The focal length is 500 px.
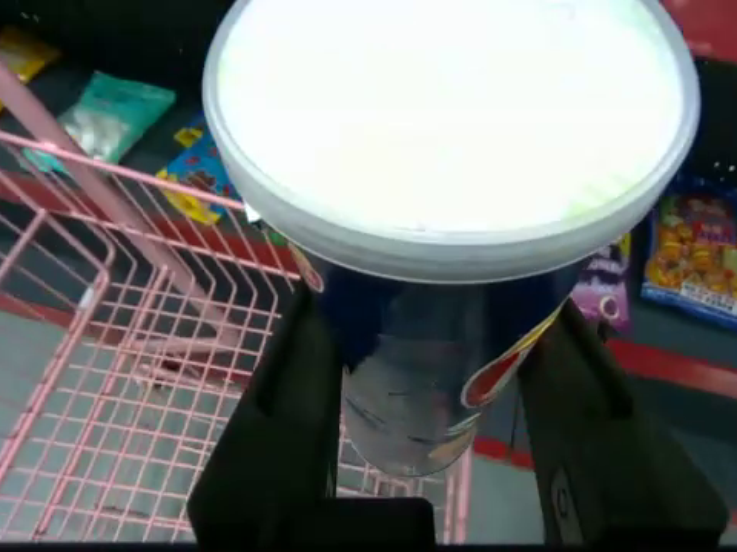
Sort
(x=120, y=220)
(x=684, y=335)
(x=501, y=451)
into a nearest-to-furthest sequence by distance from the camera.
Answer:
(x=120, y=220), (x=684, y=335), (x=501, y=451)

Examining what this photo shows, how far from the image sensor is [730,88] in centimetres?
61.2

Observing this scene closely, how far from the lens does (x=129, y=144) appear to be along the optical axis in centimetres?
73.4

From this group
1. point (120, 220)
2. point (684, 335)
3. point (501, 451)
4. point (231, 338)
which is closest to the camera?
point (120, 220)

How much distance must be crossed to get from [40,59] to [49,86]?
5.2cm

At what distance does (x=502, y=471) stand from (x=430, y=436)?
39.22 inches

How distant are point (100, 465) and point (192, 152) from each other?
66.1 cm

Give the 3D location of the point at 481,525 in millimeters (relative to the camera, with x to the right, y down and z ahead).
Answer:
(223, 491, 953)

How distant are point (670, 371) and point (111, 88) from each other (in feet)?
2.97

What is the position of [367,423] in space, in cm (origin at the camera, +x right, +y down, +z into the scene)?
(0.0, 3.4, 11.2)

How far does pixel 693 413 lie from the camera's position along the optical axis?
3.156 ft

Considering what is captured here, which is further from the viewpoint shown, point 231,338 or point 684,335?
point 231,338

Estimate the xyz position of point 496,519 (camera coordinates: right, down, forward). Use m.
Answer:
(0.255, 0.481, 0.957)

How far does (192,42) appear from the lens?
0.78 m

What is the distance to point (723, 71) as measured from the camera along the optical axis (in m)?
0.59

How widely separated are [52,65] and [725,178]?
1.08 metres

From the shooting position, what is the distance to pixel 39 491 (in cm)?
93.4

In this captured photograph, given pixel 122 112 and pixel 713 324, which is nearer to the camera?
pixel 713 324

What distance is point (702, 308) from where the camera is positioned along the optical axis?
602mm

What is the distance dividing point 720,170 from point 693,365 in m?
0.31

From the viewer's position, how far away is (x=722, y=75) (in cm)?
60.2

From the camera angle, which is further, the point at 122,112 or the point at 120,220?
the point at 122,112

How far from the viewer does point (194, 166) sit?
688mm
